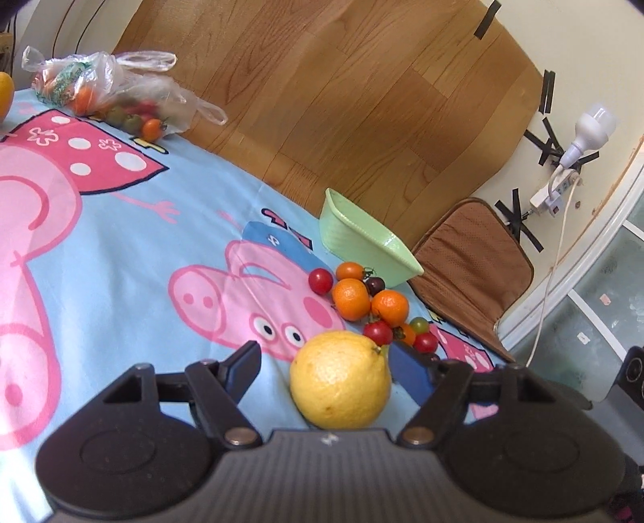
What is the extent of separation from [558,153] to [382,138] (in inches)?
17.01

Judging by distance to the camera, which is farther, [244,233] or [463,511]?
[244,233]

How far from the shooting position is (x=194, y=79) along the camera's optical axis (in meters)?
0.397

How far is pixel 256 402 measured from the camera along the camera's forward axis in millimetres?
159

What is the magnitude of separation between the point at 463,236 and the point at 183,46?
0.665 m

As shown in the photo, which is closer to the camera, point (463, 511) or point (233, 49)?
point (463, 511)

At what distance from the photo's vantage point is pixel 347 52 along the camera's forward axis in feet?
1.283

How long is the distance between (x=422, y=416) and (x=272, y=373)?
0.430ft

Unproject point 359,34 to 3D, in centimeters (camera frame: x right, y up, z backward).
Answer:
(4.8, 39.6, -37.2)

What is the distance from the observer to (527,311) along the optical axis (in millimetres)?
725

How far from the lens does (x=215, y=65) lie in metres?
0.388

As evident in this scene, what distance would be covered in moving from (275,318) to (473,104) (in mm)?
504

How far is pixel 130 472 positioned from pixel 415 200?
0.595 metres

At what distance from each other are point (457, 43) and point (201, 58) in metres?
0.449

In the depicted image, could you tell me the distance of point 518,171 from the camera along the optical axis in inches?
21.03

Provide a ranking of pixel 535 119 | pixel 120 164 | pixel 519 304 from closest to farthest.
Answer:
pixel 120 164 → pixel 535 119 → pixel 519 304

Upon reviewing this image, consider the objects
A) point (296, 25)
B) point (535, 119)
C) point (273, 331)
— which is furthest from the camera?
point (535, 119)

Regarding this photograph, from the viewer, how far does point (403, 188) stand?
0.546 meters

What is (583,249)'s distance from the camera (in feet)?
2.043

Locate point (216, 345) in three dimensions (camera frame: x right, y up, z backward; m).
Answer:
(-0.069, -0.043, -0.171)

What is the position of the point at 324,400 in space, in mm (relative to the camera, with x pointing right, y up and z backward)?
(-3, -65, -148)

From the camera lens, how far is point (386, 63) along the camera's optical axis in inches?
15.73

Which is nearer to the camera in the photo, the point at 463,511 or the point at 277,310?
the point at 463,511
